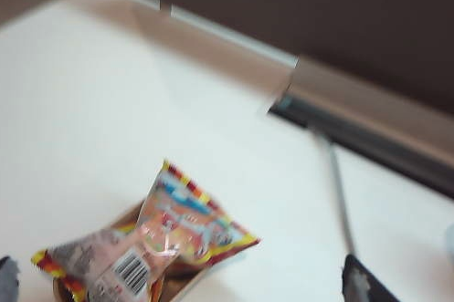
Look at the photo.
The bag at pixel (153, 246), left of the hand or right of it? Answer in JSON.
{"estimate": "left"}
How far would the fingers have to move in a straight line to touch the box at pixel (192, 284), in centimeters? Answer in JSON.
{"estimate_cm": 39.2}
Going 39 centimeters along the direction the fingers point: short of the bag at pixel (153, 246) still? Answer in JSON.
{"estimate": false}
